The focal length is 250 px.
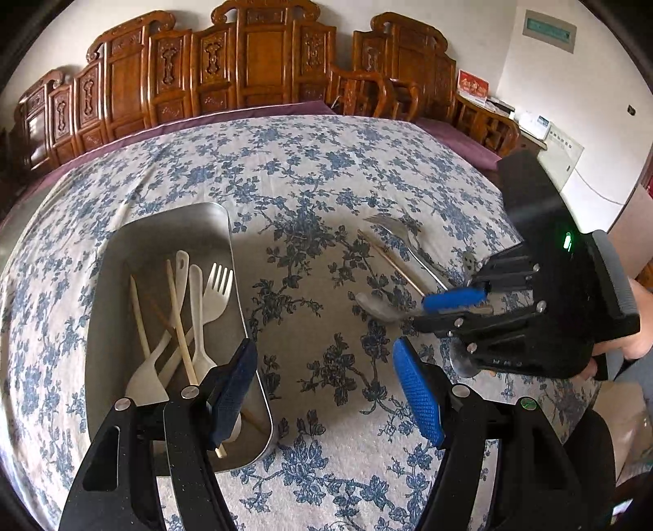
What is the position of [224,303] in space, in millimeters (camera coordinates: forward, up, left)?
(191, -20, 83)

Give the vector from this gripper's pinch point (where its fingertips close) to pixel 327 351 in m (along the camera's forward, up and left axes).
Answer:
(0.058, -0.022, -0.001)

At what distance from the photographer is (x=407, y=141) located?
50.8 centimetres

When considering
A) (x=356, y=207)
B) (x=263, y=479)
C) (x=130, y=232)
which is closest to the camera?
(x=263, y=479)

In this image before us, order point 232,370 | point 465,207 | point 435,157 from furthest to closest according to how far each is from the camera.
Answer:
point 435,157 > point 465,207 > point 232,370

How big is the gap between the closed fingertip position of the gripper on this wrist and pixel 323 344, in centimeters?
6.3

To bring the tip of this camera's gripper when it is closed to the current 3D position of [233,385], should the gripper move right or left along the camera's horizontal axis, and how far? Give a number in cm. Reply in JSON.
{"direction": "left", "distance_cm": 3.5}

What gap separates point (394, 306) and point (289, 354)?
101 millimetres

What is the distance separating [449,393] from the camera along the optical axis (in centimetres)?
7.3

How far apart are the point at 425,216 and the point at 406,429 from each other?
263mm

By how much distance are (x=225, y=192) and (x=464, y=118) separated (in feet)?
4.986

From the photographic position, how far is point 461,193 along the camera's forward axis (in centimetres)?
38.0

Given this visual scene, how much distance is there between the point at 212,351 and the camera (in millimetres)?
174

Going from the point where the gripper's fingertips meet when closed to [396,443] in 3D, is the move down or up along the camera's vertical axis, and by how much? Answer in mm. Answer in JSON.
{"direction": "down", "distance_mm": 83}

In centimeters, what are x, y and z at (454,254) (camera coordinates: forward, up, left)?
(27.6, 2.8, -15.6)

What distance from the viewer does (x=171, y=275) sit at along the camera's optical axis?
203 mm

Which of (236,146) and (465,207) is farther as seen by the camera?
(236,146)

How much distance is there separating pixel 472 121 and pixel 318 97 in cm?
89.7

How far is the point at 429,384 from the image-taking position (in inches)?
3.16

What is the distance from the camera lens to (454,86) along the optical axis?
1.087 m

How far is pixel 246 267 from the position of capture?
230mm

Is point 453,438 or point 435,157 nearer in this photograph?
point 453,438

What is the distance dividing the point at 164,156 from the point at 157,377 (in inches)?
17.14

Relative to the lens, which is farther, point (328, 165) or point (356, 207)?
point (328, 165)

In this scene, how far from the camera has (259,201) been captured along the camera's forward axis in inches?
11.58

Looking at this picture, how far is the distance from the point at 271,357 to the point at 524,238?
0.177 metres

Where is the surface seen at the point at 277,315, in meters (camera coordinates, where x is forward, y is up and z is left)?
(0.203, -0.030, 0.040)
